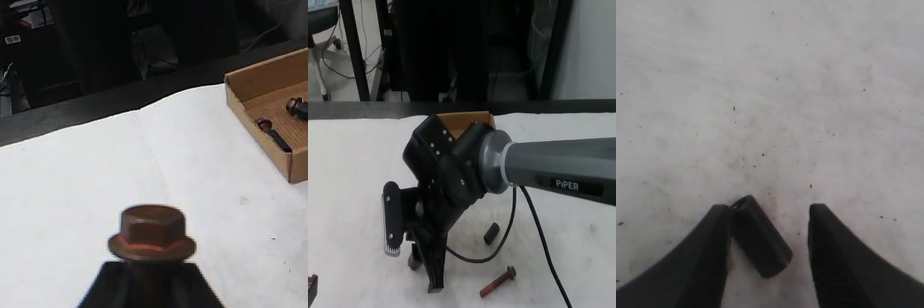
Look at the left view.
(1) Any idea how far the cardboard box located at (255, 125) is from the rusty bolt located at (152, 233)? I need it in centimeters. Use a full sentence.
Solution: The Euclidean distance from the cardboard box located at (255, 125) to the rusty bolt located at (152, 233) measures 39.2 cm.
(2) Taking 100 cm as the threshold, is the cardboard box located at (255, 125) beyond it from the camera? Yes or no?
Solution: no
(3) Looking at this photo, is the surface at (236, 78) or the rusty bolt located at (152, 233) farther from where the picture was taken? Use a full sentence.
Solution: Of the surface at (236, 78) and the rusty bolt located at (152, 233), the more distant from the viewpoint is the surface at (236, 78).
(4) What's the depth of the surface at (296, 266) in this frame? I need it in centimeters. Use a full sentence.
Solution: The z-distance from the camera to the surface at (296, 266) is 39.0 cm.
(5) Depth comparison between the surface at (176, 224) and the surface at (196, 73): which is farther? Use a full sentence.
Solution: Between the surface at (196, 73) and the surface at (176, 224), the one that lies farther from the camera is the surface at (196, 73).
(6) Estimate how far from the lens the surface at (239, 129) is. I need it in centimeters. Use a full sentence.
Solution: The picture puts the surface at (239, 129) at a depth of 52.9 cm.
(7) Looking at this photo, what's the depth of the surface at (245, 17)? I need it in centimeters. Use a full sentence.
Solution: Measured from the camera, the surface at (245, 17) is 214.6 cm away.
(8) What's the camera depth reading for the surface at (231, 205)? I need it in centimeters. Use a full sentence.
Solution: The surface at (231, 205) sits 44.8 cm from the camera.
